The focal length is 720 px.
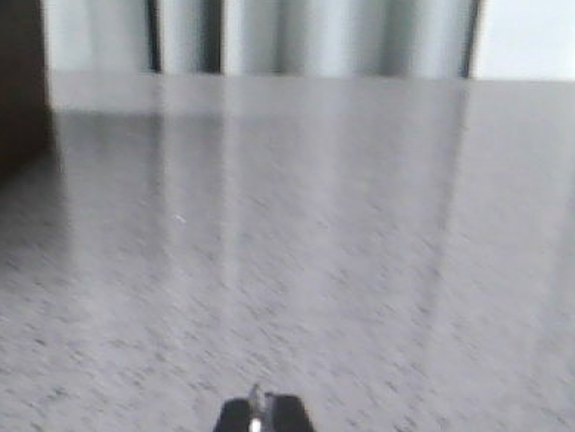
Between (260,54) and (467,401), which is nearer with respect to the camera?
(467,401)

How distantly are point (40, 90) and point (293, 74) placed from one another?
1.046 ft

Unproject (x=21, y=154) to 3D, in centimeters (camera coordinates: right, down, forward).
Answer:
(-17.4, -4.0, 47.1)

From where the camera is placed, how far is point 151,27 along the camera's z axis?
2.519 feet

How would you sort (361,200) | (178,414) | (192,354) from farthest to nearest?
(361,200)
(192,354)
(178,414)

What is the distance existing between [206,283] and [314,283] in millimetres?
49

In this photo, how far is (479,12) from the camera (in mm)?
737

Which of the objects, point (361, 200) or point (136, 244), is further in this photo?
point (361, 200)

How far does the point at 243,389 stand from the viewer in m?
0.25

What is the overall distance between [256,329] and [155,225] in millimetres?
116

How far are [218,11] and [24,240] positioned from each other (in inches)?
17.79

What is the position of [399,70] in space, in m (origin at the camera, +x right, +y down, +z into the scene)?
(0.117, -0.151, 0.768)

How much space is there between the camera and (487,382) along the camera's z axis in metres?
0.26

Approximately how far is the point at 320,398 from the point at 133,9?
60.4cm

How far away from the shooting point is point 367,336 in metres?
0.29

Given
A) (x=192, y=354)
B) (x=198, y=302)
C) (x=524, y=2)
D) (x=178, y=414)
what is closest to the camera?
(x=178, y=414)

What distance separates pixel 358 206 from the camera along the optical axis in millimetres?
415

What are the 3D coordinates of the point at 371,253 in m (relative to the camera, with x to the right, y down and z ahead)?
(0.042, 0.019, 0.358)

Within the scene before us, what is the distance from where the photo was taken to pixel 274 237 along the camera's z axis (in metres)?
0.37

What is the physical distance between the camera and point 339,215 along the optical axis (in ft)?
1.31

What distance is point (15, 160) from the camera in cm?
46.4

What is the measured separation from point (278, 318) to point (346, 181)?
173mm

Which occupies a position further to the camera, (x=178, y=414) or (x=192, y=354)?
(x=192, y=354)
